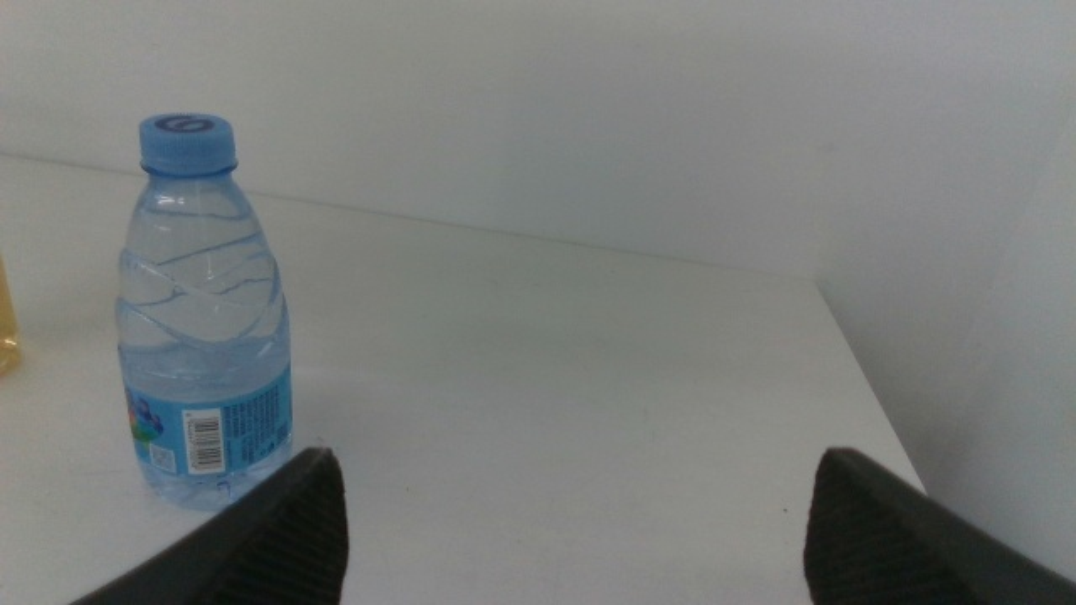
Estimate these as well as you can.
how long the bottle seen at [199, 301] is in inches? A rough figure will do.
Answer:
7
